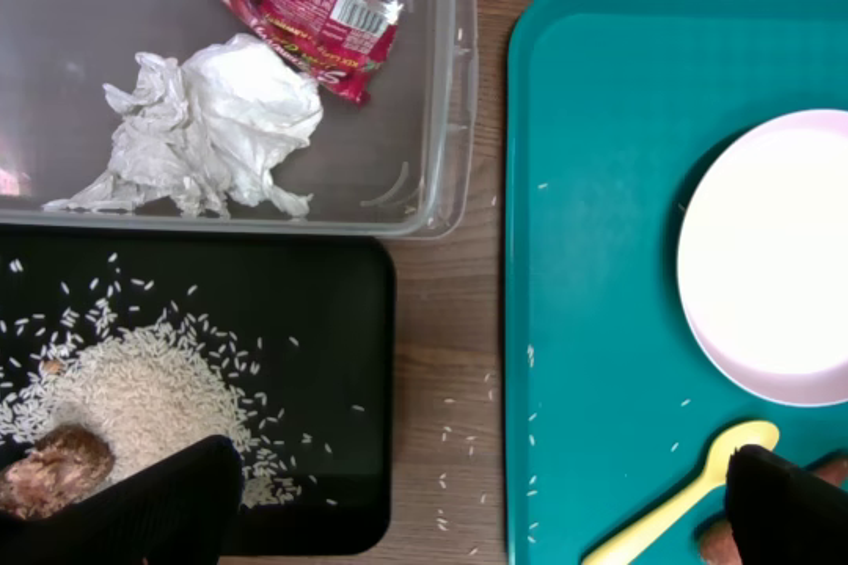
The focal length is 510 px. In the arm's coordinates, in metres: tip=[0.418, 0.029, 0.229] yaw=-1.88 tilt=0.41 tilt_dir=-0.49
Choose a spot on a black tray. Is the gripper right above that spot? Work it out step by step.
Black tray: at (300, 287)
Going straight down, the gripper lands at: (454, 317)
Gap right in the picture ≈ -0.096 m
Gap up in the picture ≈ 0.018 m
Picture right, in the arm's axes = (cos(yaw), sin(yaw)) = (cos(-1.88), sin(-1.88)) = (-0.304, -0.953)
Picture up, in the arm's axes = (-sin(yaw), cos(yaw)) = (0.953, -0.304)
Move = gap right × picture right + gap up × picture up = -0.096 × (-0.304, -0.953) + 0.018 × (0.953, -0.304) = (0.046, 0.086) m
Goal = tip + move = (0.418, 0.029) + (0.046, 0.086) = (0.464, 0.115) m
Distance to move = √(0.046² + 0.086²) = 0.098 m
Lined up (within 0.02 m)? 0.098 ≥ 0.02, so no
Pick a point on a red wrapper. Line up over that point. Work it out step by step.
Red wrapper: at (332, 36)
Going straight down, the gripper lands at: (454, 317)
Gap right in the picture ≈ -0.072 m
Gap up in the picture ≈ 0.164 m
Picture right, in the arm's axes = (cos(yaw), sin(yaw)) = (cos(-1.88), sin(-1.88)) = (-0.304, -0.953)
Picture up, in the arm's axes = (-sin(yaw), cos(yaw)) = (0.953, -0.304)
Move = gap right × picture right + gap up × picture up = -0.072 × (-0.304, -0.953) + 0.164 × (0.953, -0.304) = (0.178, 0.019) m
Goal = tip + move = (0.418, 0.029) + (0.178, 0.019) = (0.596, 0.048) m
Distance to move = √(0.178² + 0.019²) = 0.179 m
Lined up before the move (within 0.02 m)? 0.179 ≥ 0.02, so no
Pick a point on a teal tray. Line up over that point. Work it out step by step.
Teal tray: at (646, 79)
Going straight down, the gripper lands at: (454, 317)
Gap right in the picture ≈ 0.119 m
Gap up in the picture ≈ 0.153 m
Picture right, in the arm's axes = (cos(yaw), sin(yaw)) = (cos(-1.88), sin(-1.88)) = (-0.304, -0.953)
Picture up, in the arm's axes = (-sin(yaw), cos(yaw)) = (0.953, -0.304)
Move = gap right × picture right + gap up × picture up = 0.119 × (-0.304, -0.953) + 0.153 × (0.953, -0.304) = (0.110, -0.160) m
Goal = tip + move = (0.418, 0.029) + (0.110, -0.160) = (0.528, -0.131) m
Distance to move = √(0.110² + (-0.160)²) = 0.194 m
Lined up before the move (within 0.02 m)? 0.194 ≥ 0.02, so no
